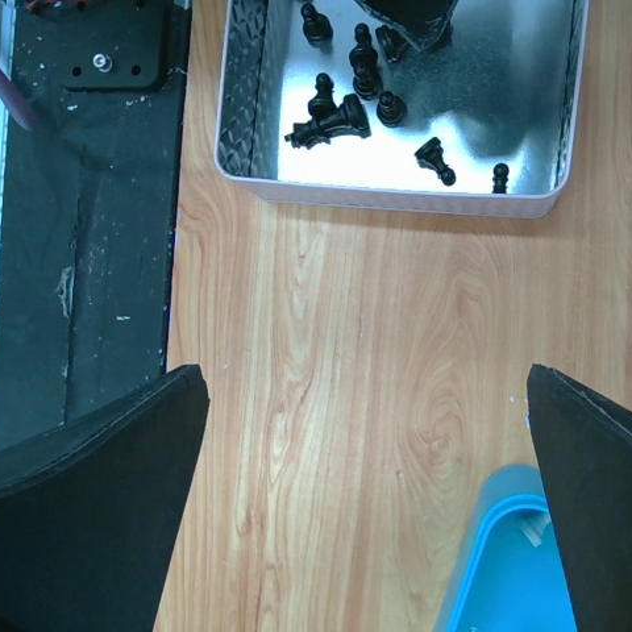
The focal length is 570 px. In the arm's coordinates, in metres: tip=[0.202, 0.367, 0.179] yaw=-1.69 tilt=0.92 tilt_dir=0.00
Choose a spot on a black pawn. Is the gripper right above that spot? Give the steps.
Black pawn: pixel (316, 42)
Spot straight below the gripper: (405, 355)
Offset right in the picture ≈ -0.049 m
Offset up in the picture ≈ 0.178 m
Picture right, in the arm's axes = (cos(yaw), sin(yaw)) = (cos(-1.69), sin(-1.69)) = (-0.119, -0.993)
Picture up, in the arm's axes = (-sin(yaw), cos(yaw)) = (0.993, -0.119)
Move = offset right * picture right + offset up * picture up = -0.049 * (-0.119, -0.993) + 0.178 * (0.993, -0.119) = (0.183, 0.027) m
Goal = tip + move = (0.202, 0.367) + (0.183, 0.027) = (0.385, 0.394) m
Distance to move = sqrt(0.183^2 + 0.027^2) = 0.185 m
Lined up (within 0.02 m)? 0.185 >= 0.02, so no
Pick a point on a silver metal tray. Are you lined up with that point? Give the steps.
Silver metal tray: pixel (486, 88)
Spot straight below the gripper: (405, 355)
Offset right in the picture ≈ 0.045 m
Offset up in the picture ≈ 0.143 m
Picture right, in the arm's axes = (cos(yaw), sin(yaw)) = (cos(-1.69), sin(-1.69)) = (-0.119, -0.993)
Picture up, in the arm's axes = (-sin(yaw), cos(yaw)) = (0.993, -0.119)
Move = offset right * picture right + offset up * picture up = 0.045 * (-0.119, -0.993) + 0.143 * (0.993, -0.119) = (0.137, -0.062) m
Goal = tip + move = (0.202, 0.367) + (0.137, -0.062) = (0.339, 0.305) m
Distance to move = sqrt(0.137^2 + (-0.062)^2) = 0.150 m
Lined up (within 0.02 m)? 0.150 >= 0.02, so no
